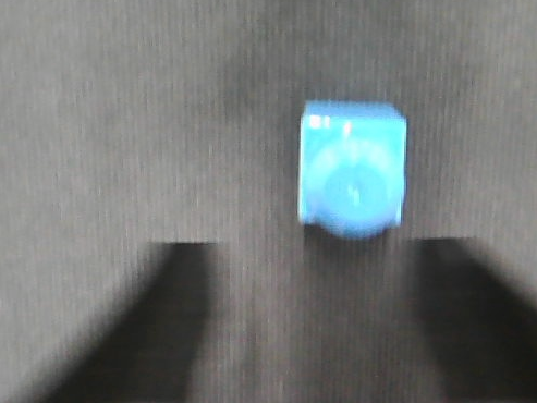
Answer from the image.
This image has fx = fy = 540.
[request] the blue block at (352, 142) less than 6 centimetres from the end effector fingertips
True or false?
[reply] True
